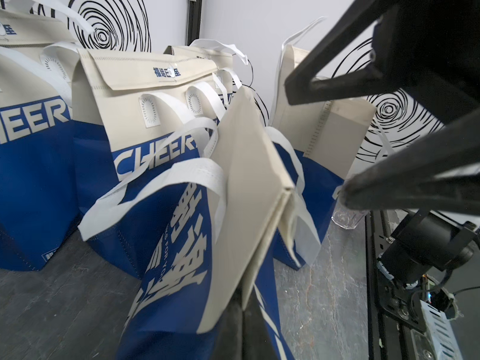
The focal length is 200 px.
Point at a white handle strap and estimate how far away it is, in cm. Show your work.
Position in the image: (211, 44)
Edges: (195, 39), (247, 57)
Size in pixels = √((247 − 195)² + (57 − 39)²) = 55 px
Physical size ≈ 11.4 cm
Depth = focal length × physical size ÷ size in pixels = 200 × 11.4 ÷ 55 = 41.5 cm
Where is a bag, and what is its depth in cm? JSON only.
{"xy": [16, 200], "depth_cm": 22.5}
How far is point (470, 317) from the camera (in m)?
0.361
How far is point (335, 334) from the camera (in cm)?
29.2
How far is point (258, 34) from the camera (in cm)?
63.7
